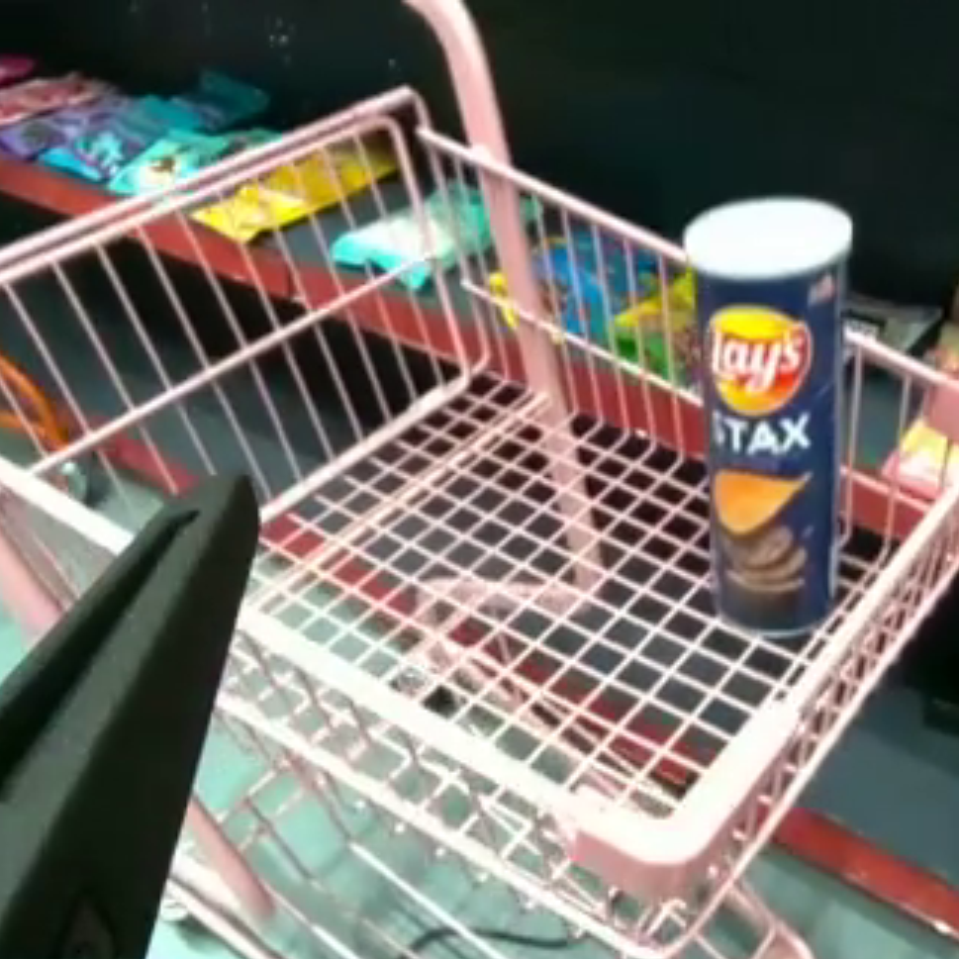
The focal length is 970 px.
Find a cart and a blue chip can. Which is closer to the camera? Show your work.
Cart: at (651, 844), depth: about 29.0 cm
Blue chip can: at (767, 417), depth: about 41.4 cm
Comparison: 29.0 < 41.4
Closer: cart
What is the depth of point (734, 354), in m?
0.399
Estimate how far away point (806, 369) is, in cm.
40.1
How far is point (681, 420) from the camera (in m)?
0.777
